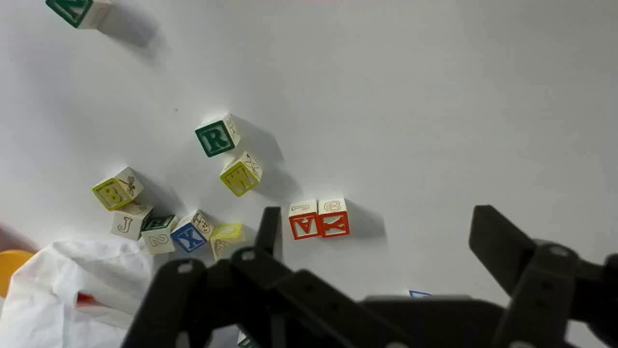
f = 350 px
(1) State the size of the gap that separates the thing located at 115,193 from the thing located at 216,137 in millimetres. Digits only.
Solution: 92
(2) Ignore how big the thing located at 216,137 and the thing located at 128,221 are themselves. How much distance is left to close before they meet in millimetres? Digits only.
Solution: 101
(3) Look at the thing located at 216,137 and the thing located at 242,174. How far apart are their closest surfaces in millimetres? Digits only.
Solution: 13
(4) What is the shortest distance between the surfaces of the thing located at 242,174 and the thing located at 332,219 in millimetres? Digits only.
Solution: 71
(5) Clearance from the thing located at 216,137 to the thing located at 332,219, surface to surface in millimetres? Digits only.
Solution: 111
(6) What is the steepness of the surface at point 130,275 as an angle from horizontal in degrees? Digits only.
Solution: 19
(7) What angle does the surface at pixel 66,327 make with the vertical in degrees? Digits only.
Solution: 31
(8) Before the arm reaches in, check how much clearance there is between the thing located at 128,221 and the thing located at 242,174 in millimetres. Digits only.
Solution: 96
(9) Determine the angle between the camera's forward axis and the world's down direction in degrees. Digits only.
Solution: 24
